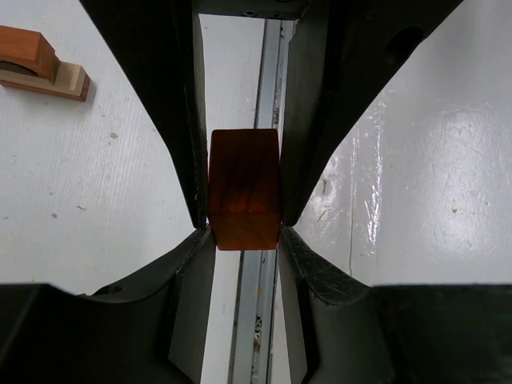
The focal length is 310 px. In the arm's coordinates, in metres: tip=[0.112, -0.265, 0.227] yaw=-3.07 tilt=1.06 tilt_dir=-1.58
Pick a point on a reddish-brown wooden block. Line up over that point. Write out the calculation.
Reddish-brown wooden block: at (244, 191)
Going straight down, the gripper lands at: (246, 230)
Gap right in the image ≈ -0.003 m
Gap up in the image ≈ 0.014 m
Image right, in the arm's axes = (cos(yaw), sin(yaw)) = (cos(-3.07), sin(-3.07)) = (-0.997, -0.072)
Image up, in the arm's axes = (-sin(yaw), cos(yaw)) = (0.072, -0.997)
Move = gap right · image right + gap up · image up = -0.003 · (-0.997, -0.072) + 0.014 · (0.072, -0.997) = (0.004, -0.014) m
New position = tip + move = (0.112, -0.265) + (0.004, -0.014) = (0.116, -0.279) m
Length of the move = √(0.004² + (-0.014)²) = 0.015 m
Lined up before moving (within 0.02 m)? 0.015 < 0.02, so yes
